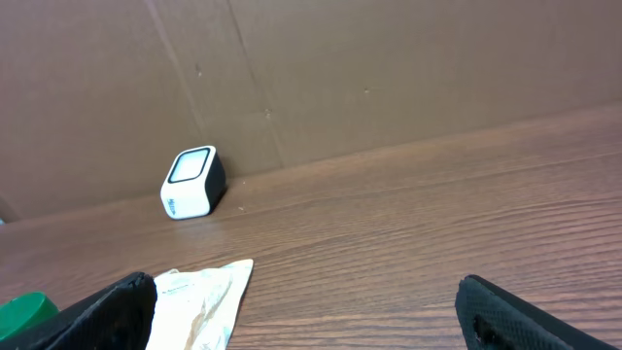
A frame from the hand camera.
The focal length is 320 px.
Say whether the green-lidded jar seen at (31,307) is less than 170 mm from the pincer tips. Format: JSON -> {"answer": false}
